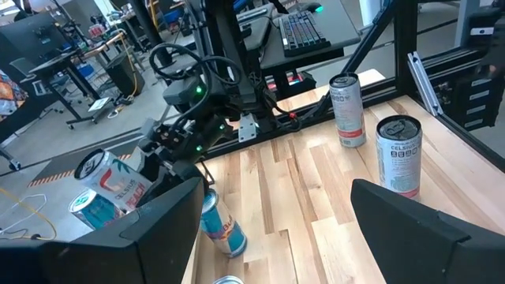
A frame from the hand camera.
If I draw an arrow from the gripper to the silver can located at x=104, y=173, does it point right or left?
Left
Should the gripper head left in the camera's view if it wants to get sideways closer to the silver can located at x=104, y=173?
Yes
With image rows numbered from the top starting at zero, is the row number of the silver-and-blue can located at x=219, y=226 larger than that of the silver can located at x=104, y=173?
Yes
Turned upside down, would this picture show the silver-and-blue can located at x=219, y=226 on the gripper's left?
No
